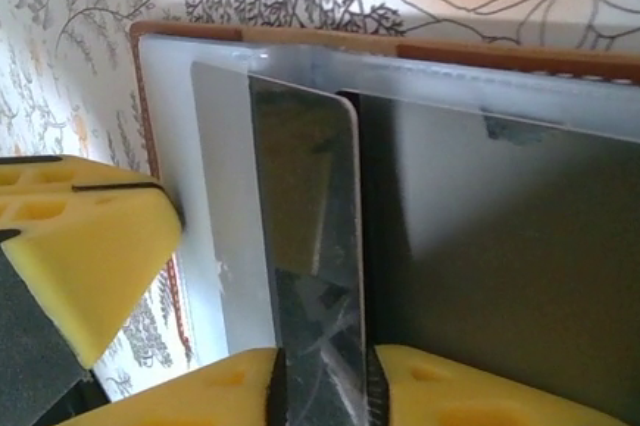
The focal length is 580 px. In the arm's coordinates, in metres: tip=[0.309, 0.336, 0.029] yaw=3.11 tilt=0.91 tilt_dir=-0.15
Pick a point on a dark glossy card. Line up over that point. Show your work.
Dark glossy card: at (306, 213)
Where the gripper would land: (351, 359)
Error right in the image ≈ -0.011 m
Error up in the image ≈ 0.024 m
Image right, in the arm's axes = (cos(yaw), sin(yaw)) = (cos(3.11), sin(3.11)) = (-1.000, 0.032)
Image up, in the arm's axes = (-sin(yaw), cos(yaw)) = (-0.032, -1.000)
Move = error right × image right + error up × image up = -0.011 × (-1.000, 0.032) + 0.024 × (-0.032, -1.000) = (0.010, -0.024) m
Target = tip + move = (0.309, 0.336) + (0.010, -0.024) = (0.319, 0.312) m
Length of the move = √(0.010² + (-0.024)²) = 0.026 m
Already lined up (within 0.02 m)? 0.026 ≥ 0.02, so no
